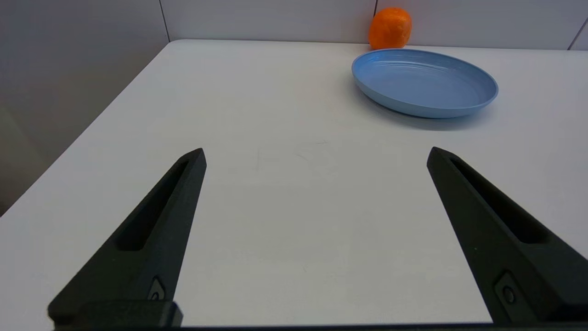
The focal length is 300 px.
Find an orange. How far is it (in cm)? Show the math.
Position in the image: (391, 26)
Edges: (370, 28), (411, 28)
Size in the image = 411 - 370 = 41 px
Actual size ≈ 7.0 cm
Depth = focal length · actual size / size in the image = 300 · 7.0 / 41 = 51.2 cm
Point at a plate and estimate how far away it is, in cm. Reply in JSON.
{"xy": [425, 84], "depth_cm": 44.8}
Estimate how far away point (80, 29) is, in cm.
57.3
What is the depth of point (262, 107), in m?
0.390
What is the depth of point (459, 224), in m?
0.099
